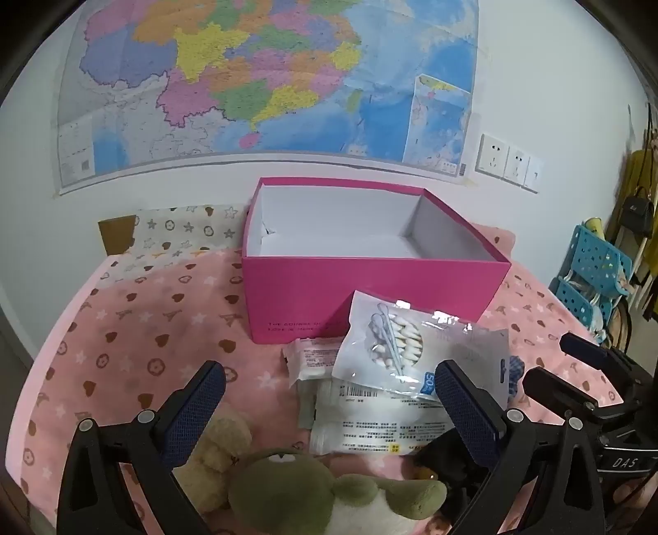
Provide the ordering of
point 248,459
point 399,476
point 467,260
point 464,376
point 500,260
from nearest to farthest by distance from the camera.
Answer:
point 464,376 < point 248,459 < point 399,476 < point 467,260 < point 500,260

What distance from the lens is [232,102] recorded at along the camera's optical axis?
0.312 meters

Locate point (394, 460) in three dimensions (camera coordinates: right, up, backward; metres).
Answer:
(0.052, -0.138, -0.166)

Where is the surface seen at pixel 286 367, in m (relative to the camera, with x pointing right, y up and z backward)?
(-0.042, -0.075, -0.234)

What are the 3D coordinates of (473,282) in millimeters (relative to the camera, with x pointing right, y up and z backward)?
(160, 8, -249)

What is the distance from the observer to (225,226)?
413 mm

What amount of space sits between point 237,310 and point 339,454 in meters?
0.199

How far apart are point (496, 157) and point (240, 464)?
65.0 cm

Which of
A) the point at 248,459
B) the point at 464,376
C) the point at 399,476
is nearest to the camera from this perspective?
the point at 464,376

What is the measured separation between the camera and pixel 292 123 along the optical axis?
35.3cm

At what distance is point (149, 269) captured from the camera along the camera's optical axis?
1.084ft

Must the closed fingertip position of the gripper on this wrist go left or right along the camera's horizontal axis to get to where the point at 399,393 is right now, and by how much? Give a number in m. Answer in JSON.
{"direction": "right", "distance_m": 0.053}

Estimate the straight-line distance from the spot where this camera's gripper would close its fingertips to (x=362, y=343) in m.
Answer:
0.067

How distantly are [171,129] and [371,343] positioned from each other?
18.26 inches

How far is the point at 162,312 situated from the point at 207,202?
23.8cm

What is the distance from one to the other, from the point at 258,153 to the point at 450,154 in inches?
14.43

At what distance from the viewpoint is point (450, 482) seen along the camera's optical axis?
13.1 centimetres

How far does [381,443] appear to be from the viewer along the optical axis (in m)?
0.165

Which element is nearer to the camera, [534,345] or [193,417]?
[193,417]

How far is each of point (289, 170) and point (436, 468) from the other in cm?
45.5

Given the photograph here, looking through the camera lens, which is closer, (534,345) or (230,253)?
(534,345)

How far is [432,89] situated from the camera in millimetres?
328

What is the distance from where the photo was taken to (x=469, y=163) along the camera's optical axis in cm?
42.5

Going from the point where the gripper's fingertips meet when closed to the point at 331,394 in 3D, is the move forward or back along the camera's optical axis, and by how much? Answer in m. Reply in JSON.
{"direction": "forward", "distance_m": 0.067}

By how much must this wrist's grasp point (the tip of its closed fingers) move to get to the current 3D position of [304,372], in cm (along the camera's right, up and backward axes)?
(-1.9, -2.8, -5.5)

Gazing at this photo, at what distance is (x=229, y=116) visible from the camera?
326 millimetres
